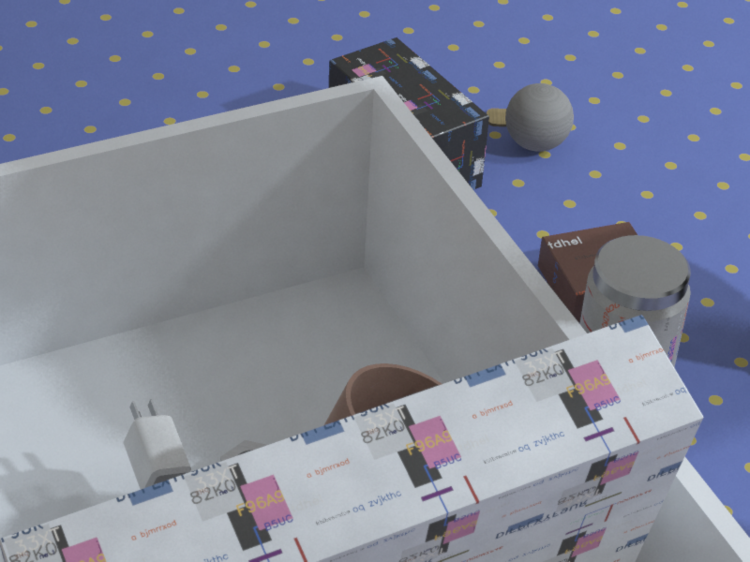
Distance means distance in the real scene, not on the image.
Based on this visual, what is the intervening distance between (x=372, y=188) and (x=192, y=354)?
0.179 m

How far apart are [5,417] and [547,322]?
39.3 cm

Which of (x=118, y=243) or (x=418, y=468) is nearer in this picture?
(x=418, y=468)

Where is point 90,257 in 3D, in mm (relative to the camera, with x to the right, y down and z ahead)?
(-199, -17, 1228)

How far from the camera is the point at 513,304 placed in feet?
3.674

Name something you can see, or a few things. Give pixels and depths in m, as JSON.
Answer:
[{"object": "charger", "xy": [155, 448], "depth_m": 1.111}]

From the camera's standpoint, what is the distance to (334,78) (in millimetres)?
1445

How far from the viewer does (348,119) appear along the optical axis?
1252 millimetres

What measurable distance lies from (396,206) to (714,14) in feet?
1.753

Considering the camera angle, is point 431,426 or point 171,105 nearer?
point 431,426

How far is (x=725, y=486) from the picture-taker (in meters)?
1.204

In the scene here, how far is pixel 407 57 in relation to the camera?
1.448 meters

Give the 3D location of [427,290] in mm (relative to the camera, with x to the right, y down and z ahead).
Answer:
(37, 7, 1248)

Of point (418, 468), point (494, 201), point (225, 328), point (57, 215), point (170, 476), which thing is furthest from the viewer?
point (494, 201)

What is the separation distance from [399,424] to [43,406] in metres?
0.492

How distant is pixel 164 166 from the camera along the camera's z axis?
1.206 meters

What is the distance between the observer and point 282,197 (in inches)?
50.05

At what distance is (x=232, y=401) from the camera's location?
4.067ft
